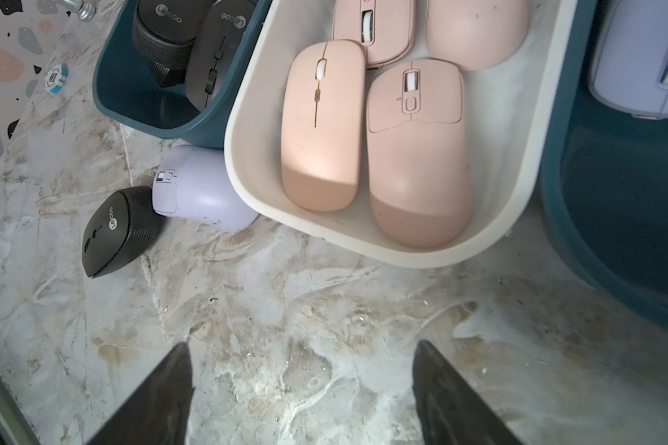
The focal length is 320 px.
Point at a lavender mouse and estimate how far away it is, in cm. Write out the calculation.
Position in the image: (199, 194)
Edges: (200, 221), (217, 151)
Apparent size = sqrt((217 - 200)**2 + (221 - 151)**2) = 72 px
True size ~ 5.2 cm
Depth = focal length * true size / apparent size = 320 * 5.2 / 72 = 23.1 cm
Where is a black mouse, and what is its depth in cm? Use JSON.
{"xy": [119, 231], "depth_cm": 27.1}
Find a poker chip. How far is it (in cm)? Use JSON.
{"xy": [56, 77], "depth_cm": 44.1}
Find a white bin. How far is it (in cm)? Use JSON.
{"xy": [248, 133], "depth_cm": 20.7}
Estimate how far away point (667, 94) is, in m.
0.145
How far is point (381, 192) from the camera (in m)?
0.186
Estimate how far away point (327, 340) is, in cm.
20.6
